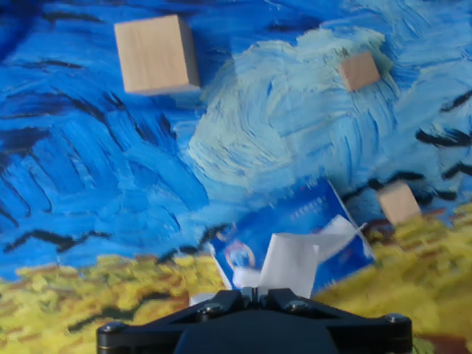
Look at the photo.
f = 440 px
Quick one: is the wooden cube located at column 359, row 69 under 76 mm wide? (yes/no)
Yes.
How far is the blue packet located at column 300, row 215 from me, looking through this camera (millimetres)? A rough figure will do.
425 mm.
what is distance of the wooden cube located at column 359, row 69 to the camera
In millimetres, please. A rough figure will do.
425 mm.
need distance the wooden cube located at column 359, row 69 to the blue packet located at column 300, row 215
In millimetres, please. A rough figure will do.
151 mm.
